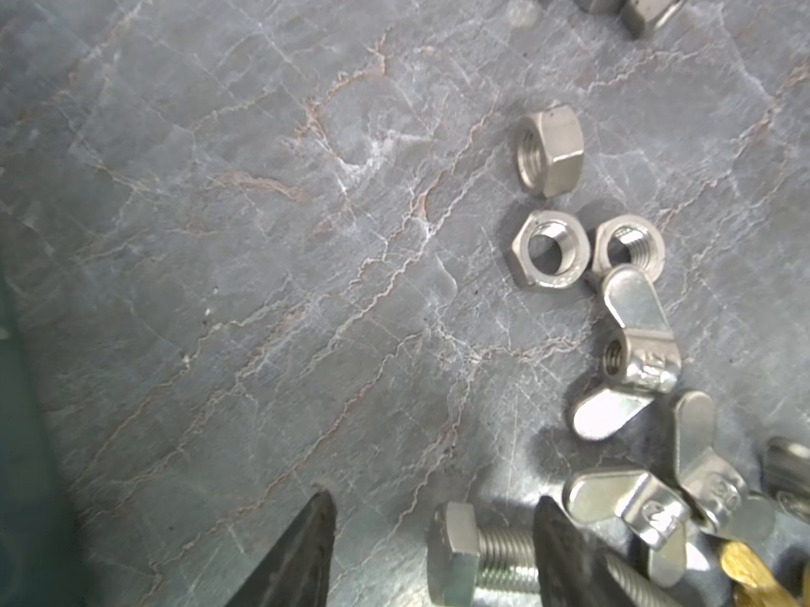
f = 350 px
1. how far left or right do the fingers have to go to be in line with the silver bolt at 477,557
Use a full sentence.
The off-center distance of the silver bolt at 477,557 from the gripper centerline is 1.3 cm to the right.
